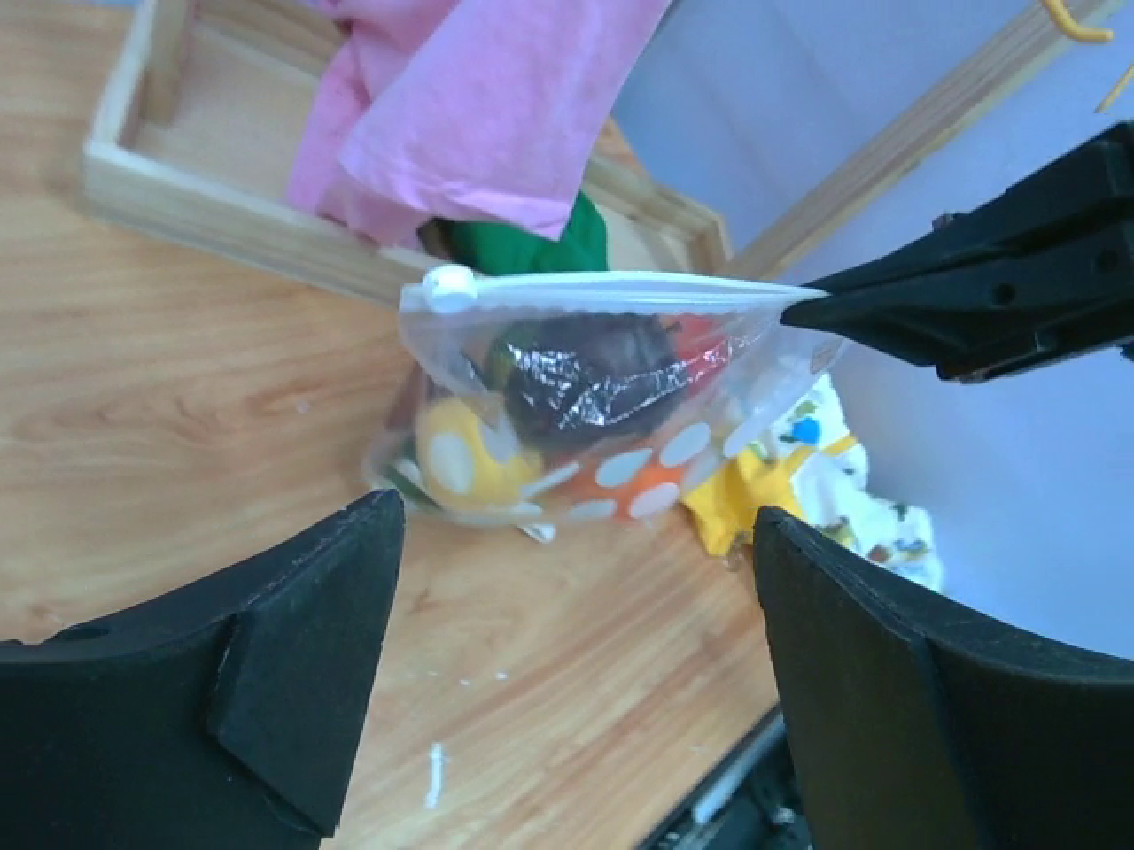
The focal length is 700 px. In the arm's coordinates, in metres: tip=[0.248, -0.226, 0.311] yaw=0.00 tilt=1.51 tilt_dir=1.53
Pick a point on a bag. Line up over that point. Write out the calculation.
Bag: pixel (580, 397)
Spot straight below the gripper: (258, 744)
Error right in the image ≈ 0.042 m
Error up in the image ≈ 0.095 m
Image right, in the arm's axes = (cos(yaw), sin(yaw)) = (cos(0.00), sin(0.00)) = (1.000, 0.000)
Image up, in the arm's axes = (-sin(yaw), cos(yaw)) = (0.000, 1.000)
Move = error right * image right + error up * image up = 0.042 * (1.000, 0.000) + 0.095 * (0.000, 1.000) = (0.042, 0.095) m
Goal = tip + move = (0.248, -0.226) + (0.042, 0.095) = (0.290, -0.131) m
Length of the move = sqrt(0.042^2 + 0.095^2) = 0.104 m
Already lined up (within 0.02 m)? 0.104 >= 0.02, so no
